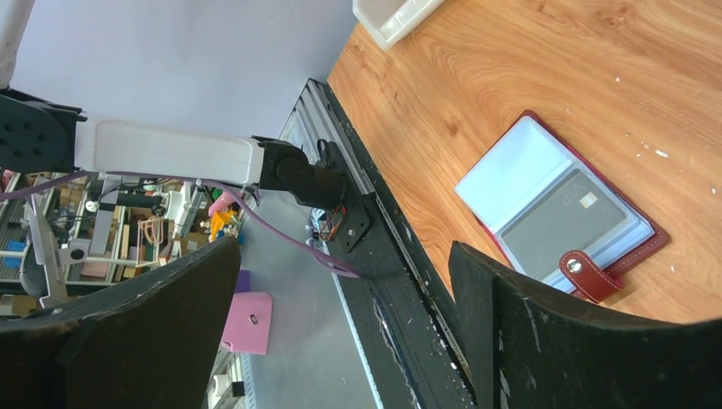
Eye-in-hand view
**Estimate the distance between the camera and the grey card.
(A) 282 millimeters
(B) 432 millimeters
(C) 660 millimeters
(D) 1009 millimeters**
A

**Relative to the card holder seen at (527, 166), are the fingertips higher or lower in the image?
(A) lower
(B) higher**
A

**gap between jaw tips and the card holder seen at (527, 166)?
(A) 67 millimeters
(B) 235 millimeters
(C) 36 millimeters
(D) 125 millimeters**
B

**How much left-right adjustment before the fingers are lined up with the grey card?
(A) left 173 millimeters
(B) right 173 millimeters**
B

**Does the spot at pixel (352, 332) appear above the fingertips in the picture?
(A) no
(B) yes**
A

